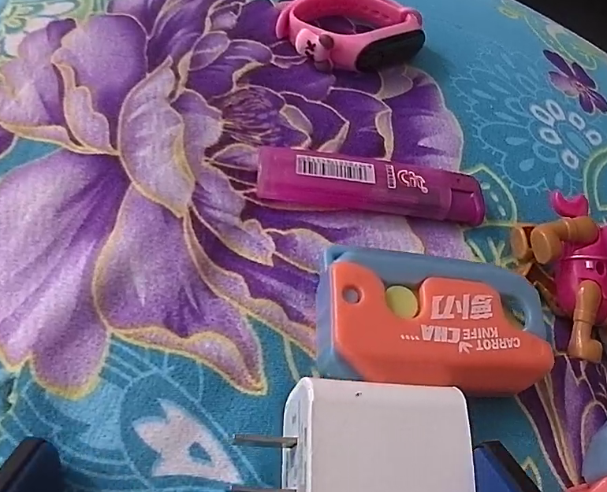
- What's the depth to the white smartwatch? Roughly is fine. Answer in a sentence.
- I can't see the white smartwatch here.
- white square plastic charger visible? Reply YES or NO.
- YES
